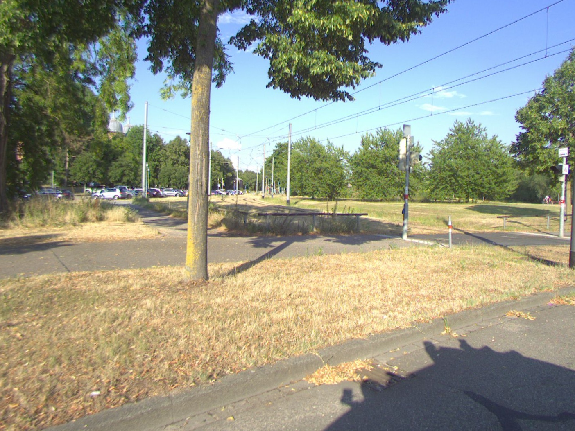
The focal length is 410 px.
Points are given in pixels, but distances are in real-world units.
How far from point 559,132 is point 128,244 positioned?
23272 mm

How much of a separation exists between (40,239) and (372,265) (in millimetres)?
7833

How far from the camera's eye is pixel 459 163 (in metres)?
45.6

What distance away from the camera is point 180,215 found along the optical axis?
20.0 metres

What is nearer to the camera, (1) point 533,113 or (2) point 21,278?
(2) point 21,278

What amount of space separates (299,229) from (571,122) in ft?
66.6

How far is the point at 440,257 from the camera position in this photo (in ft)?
29.9

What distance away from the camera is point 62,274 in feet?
21.1

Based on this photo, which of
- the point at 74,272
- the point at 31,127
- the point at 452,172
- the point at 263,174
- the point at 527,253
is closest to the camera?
the point at 74,272

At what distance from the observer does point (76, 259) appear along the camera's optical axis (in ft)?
25.3

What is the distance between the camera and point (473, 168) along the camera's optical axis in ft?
151

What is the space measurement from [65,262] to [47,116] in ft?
49.9

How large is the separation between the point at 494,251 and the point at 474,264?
2458 mm

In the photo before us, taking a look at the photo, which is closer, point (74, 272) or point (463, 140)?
point (74, 272)

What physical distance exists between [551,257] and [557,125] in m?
14.2

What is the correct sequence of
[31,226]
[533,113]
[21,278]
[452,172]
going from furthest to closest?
[452,172], [533,113], [31,226], [21,278]

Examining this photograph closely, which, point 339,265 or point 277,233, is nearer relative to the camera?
point 339,265

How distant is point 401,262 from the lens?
27.6 feet

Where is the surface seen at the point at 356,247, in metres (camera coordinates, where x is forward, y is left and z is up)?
(11.11, -1.88, -0.84)

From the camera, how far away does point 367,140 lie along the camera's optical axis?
176 ft

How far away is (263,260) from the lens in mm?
8356

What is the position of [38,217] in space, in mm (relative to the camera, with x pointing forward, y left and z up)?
(12044, 7358, -47)

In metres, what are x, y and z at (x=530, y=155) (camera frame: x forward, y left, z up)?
(22.15, -13.32, 3.19)
